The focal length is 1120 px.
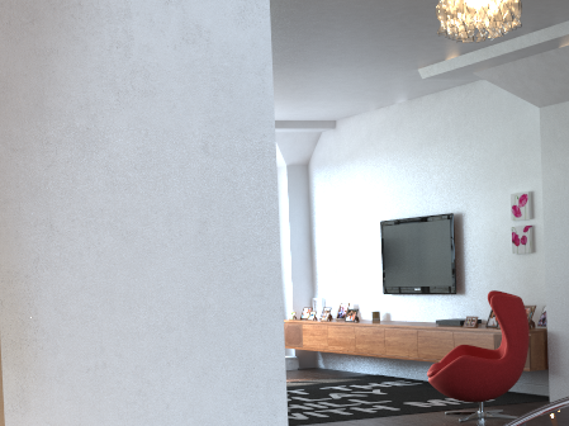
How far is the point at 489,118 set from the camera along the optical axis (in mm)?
11214

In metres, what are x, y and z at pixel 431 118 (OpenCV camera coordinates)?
(1.50, -0.96, 12.04)

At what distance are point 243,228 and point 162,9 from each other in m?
0.47

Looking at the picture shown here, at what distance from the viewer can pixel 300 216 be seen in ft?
46.8

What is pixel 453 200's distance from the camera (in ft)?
38.5

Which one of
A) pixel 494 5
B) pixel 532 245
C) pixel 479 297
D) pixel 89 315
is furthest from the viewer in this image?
pixel 479 297

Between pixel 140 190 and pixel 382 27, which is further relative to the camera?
pixel 382 27

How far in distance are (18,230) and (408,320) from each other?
34.7ft

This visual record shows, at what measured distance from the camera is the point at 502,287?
36.3ft

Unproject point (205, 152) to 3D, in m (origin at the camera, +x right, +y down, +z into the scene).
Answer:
(-0.16, -0.12, 2.28)

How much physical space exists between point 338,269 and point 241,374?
1145cm

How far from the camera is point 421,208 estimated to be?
40.0ft

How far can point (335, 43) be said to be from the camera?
29.5 ft

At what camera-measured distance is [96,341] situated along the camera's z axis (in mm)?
2147

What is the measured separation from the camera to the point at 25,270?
6.85ft

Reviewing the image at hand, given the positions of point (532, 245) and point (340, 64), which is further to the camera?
point (532, 245)

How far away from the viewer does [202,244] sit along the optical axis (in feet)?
7.43

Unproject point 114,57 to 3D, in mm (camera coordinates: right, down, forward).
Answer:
(-331, -303, 2203)

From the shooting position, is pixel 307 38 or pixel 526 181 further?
pixel 526 181

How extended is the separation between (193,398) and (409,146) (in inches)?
406

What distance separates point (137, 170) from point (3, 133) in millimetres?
276

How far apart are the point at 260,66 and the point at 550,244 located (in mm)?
8028

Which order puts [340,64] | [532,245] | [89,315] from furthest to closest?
[532,245] > [340,64] > [89,315]
